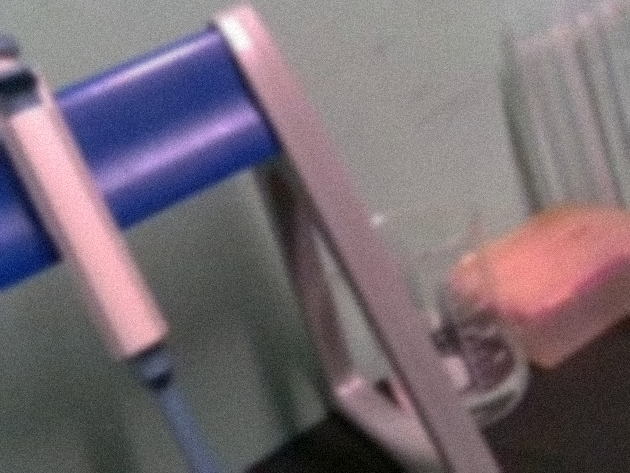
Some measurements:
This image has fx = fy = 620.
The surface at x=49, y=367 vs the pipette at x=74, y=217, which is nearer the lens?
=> The pipette at x=74, y=217
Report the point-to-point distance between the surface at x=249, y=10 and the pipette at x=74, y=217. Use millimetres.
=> 128 mm
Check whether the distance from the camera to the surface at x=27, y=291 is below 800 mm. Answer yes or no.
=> Yes
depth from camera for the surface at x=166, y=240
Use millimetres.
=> 428 mm
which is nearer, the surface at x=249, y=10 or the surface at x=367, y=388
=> The surface at x=249, y=10
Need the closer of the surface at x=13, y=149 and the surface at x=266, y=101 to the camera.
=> The surface at x=13, y=149
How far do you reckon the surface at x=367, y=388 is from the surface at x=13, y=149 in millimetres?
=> 309 mm
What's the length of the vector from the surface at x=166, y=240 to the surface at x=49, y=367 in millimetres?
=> 113 mm
